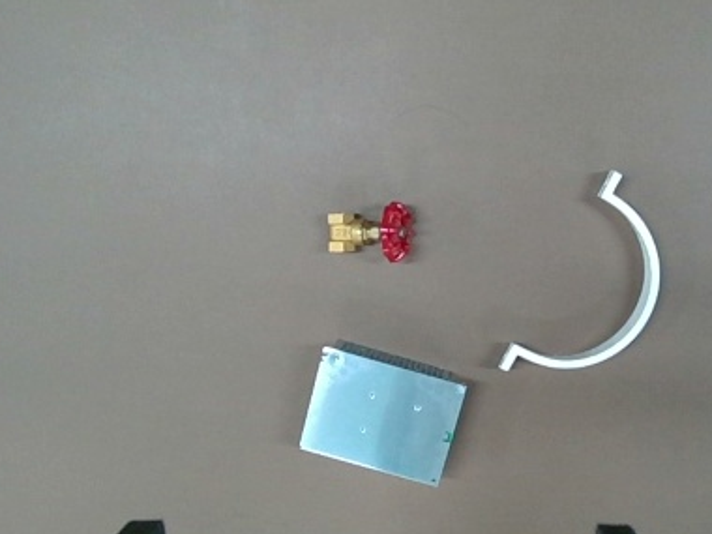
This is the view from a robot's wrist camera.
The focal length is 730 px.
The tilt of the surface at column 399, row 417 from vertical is 89°.
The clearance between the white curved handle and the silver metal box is 3.6 centimeters.
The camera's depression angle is 79°.
